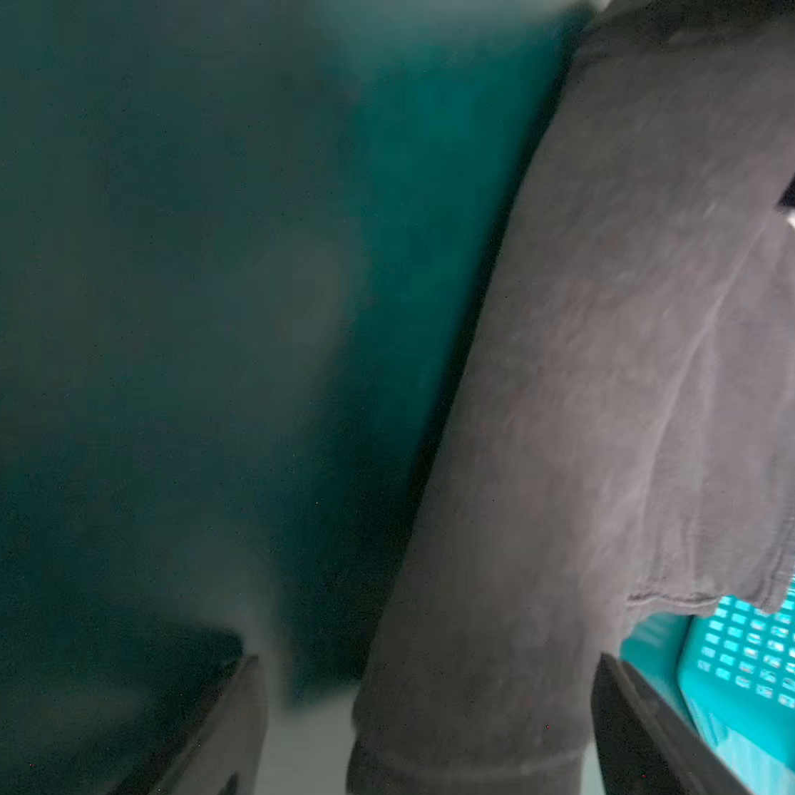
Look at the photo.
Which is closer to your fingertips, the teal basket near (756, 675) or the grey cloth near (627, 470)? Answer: grey cloth
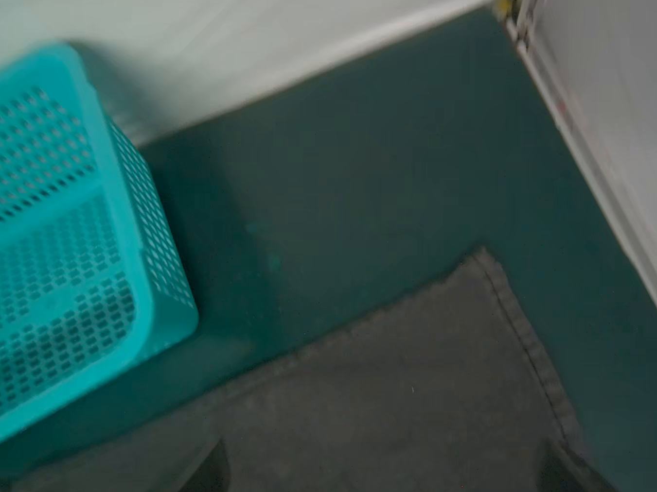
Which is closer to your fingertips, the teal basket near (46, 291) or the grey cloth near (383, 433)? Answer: grey cloth
